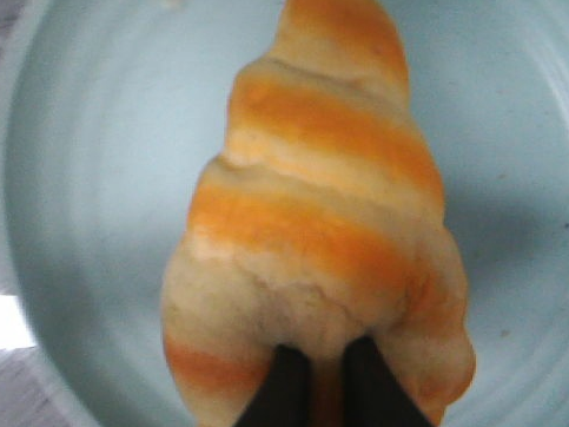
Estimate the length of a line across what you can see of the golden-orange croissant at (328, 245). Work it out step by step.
Physical size ≈ 6.6 cm
Opposite edges: (164, 285), (442, 219)
Apparent size = √((442 − 164)² + (285 − 219)²) = 286 px
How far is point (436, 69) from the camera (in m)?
0.196
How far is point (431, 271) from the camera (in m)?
0.129
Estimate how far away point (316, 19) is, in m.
0.134
